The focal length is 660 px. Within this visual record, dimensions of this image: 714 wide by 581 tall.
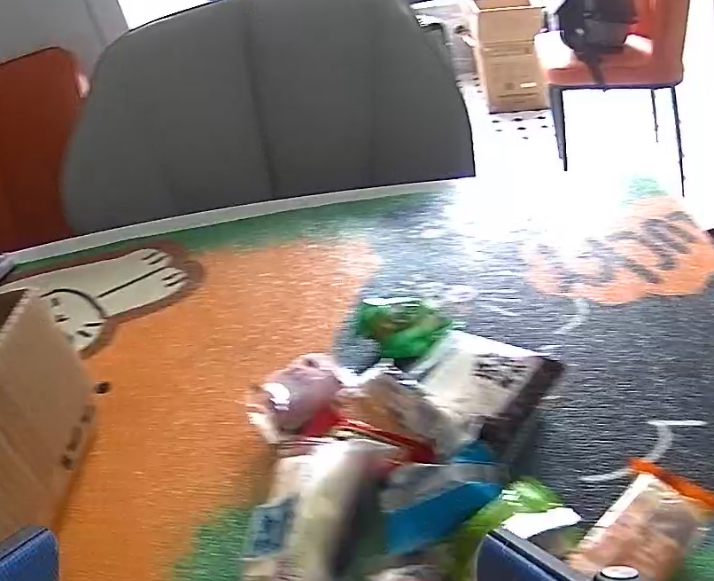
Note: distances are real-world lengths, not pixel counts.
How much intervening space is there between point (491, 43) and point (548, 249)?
2234mm

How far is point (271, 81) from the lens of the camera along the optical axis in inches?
28.53

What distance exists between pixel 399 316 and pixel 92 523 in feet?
0.661

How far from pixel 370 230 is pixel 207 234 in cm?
14.6

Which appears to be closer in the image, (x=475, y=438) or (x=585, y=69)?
(x=475, y=438)

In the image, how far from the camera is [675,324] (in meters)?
0.365

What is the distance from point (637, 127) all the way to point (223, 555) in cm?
233.6

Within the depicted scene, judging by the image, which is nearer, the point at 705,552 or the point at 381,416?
the point at 705,552

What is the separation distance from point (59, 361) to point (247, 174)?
1.487ft

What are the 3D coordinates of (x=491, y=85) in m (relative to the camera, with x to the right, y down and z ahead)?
(0.547, -0.819, 2.524)

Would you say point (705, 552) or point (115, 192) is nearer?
point (705, 552)

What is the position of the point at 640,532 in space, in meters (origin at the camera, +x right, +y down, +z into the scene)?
(0.118, 0.093, 0.237)

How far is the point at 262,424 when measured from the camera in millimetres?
334

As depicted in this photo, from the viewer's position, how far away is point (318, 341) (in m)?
0.409

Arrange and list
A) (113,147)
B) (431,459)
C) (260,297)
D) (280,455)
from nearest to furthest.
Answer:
1. (431,459)
2. (280,455)
3. (260,297)
4. (113,147)

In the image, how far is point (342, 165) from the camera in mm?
722

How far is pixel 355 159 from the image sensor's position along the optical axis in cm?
71.4

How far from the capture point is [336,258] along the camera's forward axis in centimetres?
48.6

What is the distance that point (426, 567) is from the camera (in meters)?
0.254

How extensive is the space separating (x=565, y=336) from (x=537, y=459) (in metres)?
0.094

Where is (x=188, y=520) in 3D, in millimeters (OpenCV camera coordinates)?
(-84, 115, 310)

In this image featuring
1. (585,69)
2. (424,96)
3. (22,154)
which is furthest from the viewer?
(585,69)

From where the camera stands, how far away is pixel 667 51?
1.599 metres
